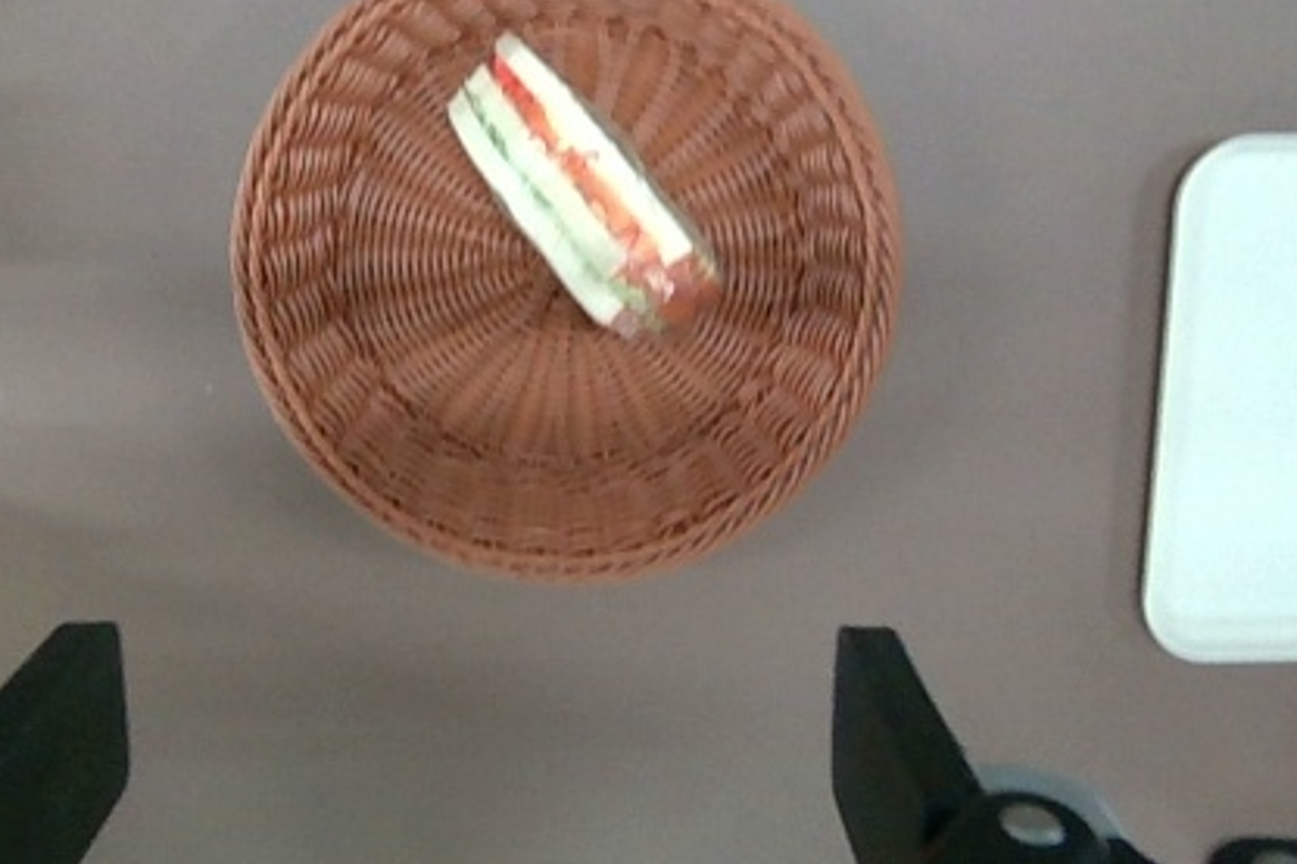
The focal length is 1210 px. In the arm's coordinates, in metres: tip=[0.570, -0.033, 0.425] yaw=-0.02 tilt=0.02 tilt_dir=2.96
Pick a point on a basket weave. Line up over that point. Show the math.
Basket weave: pixel (531, 444)
Where the gripper would land: (559, 259)
Error right in the image ≈ -0.018 m
Error up in the image ≈ -0.108 m
Image right, in the arm's axes = (cos(yaw), sin(yaw)) = (cos(-0.02), sin(-0.02)) = (1.000, -0.020)
Image up, in the arm's axes = (-sin(yaw), cos(yaw)) = (0.020, 1.000)
Move = error right * image right + error up * image up = -0.018 * (1.000, -0.020) + (-0.108) * (0.020, 1.000) = (-0.020, -0.108) m
Target = tip + move = (0.570, -0.033) + (-0.020, -0.108) = (0.550, -0.141) m
Distance to move = sqrt((-0.020)^2 + (-0.108)^2) = 0.110 m
Lined up to begin with (within 0.02 m)? 0.110 >= 0.02, so no
